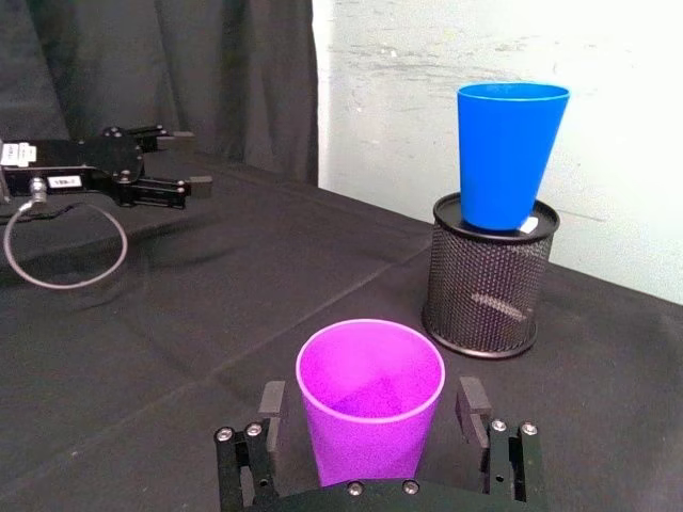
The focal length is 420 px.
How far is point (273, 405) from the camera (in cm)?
15.4
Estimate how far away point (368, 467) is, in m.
0.165
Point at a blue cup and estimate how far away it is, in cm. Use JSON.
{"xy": [508, 122], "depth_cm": 22.7}
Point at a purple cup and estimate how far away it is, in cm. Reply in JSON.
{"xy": [370, 376], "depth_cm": 21.3}
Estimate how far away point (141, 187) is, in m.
0.340
